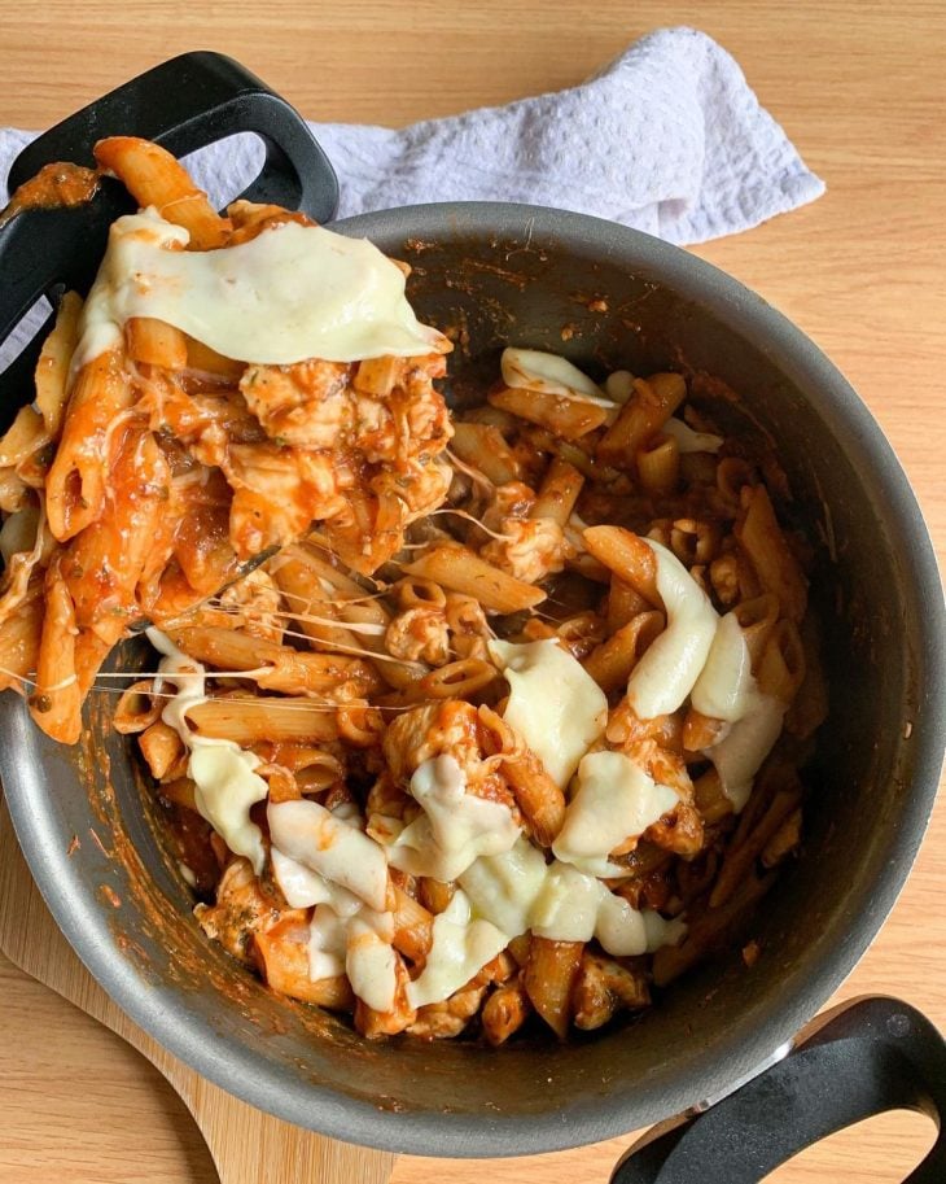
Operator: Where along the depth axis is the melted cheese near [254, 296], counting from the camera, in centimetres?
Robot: About 47.6 centimetres
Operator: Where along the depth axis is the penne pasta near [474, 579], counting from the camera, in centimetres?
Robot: About 59.5 centimetres
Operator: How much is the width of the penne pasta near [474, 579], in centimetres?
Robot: About 1.2 centimetres
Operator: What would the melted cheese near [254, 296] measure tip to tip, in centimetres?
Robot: About 8.9 centimetres
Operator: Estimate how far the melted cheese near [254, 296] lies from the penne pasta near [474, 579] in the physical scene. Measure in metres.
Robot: About 0.149 metres
